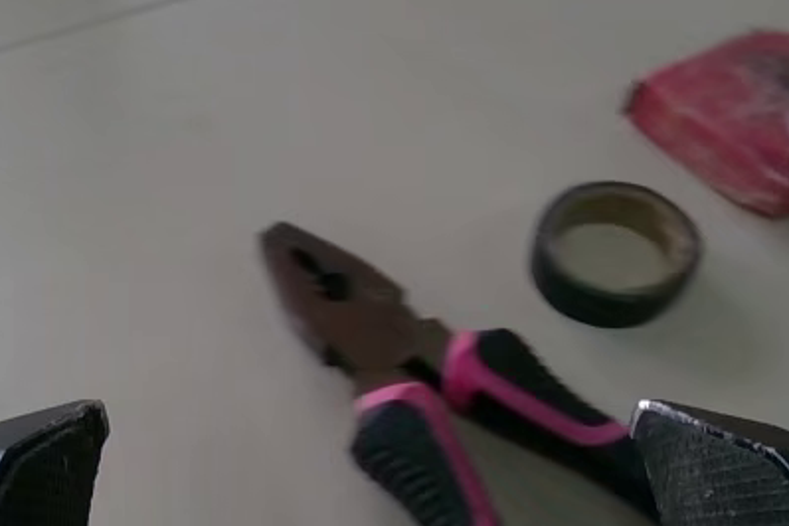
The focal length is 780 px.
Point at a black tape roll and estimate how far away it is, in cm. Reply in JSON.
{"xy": [612, 204], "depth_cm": 20.9}
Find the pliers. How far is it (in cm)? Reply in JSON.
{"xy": [410, 366], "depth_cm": 17.9}
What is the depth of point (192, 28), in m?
0.268
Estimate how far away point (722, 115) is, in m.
0.219
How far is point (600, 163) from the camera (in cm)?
22.2
